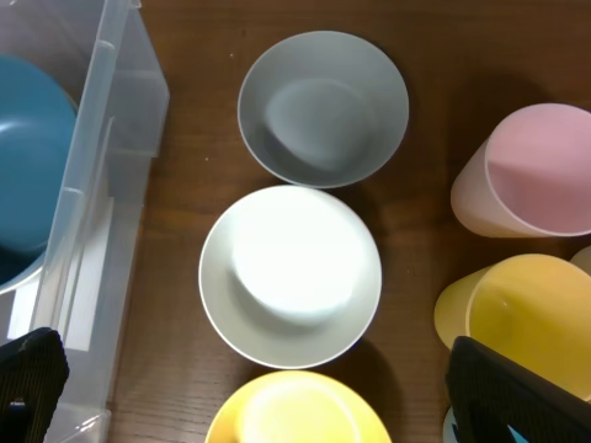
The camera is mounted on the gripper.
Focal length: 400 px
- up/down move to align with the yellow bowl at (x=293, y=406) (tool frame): 0.170 meters down
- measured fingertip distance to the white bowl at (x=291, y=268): 0.212 meters
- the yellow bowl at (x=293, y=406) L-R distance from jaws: 0.031 meters right
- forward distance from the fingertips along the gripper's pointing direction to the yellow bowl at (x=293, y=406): 0.133 meters
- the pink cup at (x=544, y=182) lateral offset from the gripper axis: 0.202 meters right
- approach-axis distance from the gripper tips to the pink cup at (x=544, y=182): 0.189 meters
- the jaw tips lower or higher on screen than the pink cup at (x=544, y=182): lower
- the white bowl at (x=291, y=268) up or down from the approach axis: down
